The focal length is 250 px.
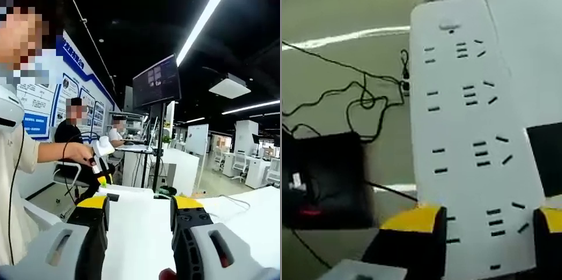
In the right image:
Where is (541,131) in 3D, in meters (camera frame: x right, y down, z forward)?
(0.083, -0.004, 0.155)

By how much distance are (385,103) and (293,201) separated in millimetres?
593

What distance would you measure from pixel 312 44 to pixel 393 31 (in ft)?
1.704

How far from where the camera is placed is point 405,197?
0.917 m

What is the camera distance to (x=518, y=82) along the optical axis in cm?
17.4

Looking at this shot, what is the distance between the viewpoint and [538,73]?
0.574 ft

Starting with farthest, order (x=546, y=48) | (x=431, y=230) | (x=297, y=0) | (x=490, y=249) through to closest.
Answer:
(x=297, y=0)
(x=546, y=48)
(x=490, y=249)
(x=431, y=230)

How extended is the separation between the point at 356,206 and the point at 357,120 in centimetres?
37.4

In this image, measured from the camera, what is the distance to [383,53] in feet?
3.911

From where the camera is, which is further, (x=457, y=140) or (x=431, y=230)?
(x=457, y=140)

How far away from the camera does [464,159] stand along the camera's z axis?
5.65 inches

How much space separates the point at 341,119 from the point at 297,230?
0.536m

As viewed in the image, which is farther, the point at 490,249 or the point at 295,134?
the point at 295,134

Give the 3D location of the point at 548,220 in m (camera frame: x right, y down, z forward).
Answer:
(0.050, 0.036, 0.089)

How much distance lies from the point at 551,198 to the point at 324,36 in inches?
59.28

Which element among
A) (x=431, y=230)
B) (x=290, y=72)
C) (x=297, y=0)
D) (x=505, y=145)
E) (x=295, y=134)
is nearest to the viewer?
(x=431, y=230)

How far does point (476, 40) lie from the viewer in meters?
0.177

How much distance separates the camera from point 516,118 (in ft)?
0.481

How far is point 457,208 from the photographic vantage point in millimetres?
133

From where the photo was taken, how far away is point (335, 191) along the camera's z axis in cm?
87.0

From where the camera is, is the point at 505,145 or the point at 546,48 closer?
the point at 505,145

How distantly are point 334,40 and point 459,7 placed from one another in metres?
1.289

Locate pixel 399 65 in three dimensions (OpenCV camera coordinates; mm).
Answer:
(-119, -356, 1147)
